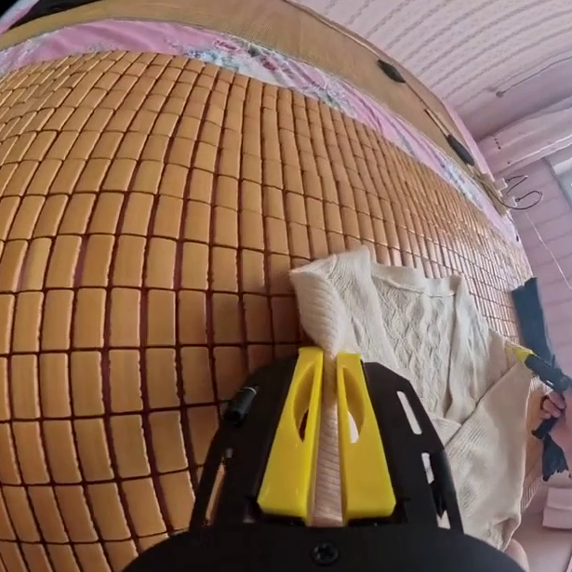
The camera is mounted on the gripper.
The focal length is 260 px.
In terms of depth, which comes first from the camera: the spot at pixel (205,365) or the spot at pixel (528,174)?
1. the spot at pixel (528,174)
2. the spot at pixel (205,365)
2
What's the z-distance of the spot at pixel (295,224) from the camera?
1. 38 centimeters
2. 26 centimeters
2
the spot at pixel (420,481) or the spot at pixel (275,136) nearer to camera
1. the spot at pixel (275,136)
2. the spot at pixel (420,481)
2
What is the direct line distance between the spot at pixel (275,136) and the spot at pixel (565,274)?
1. 94 centimeters
2. 49 centimeters
3. 178 centimeters
4. 338 centimeters
3
Camera distance of the spot at pixel (565,274)?
1. 100 centimeters
2. 306 centimeters
3. 57 centimeters
4. 175 centimeters
1
Depth reading at the spot at pixel (139,499)?
1. 11 centimeters
2. 7 centimeters
1
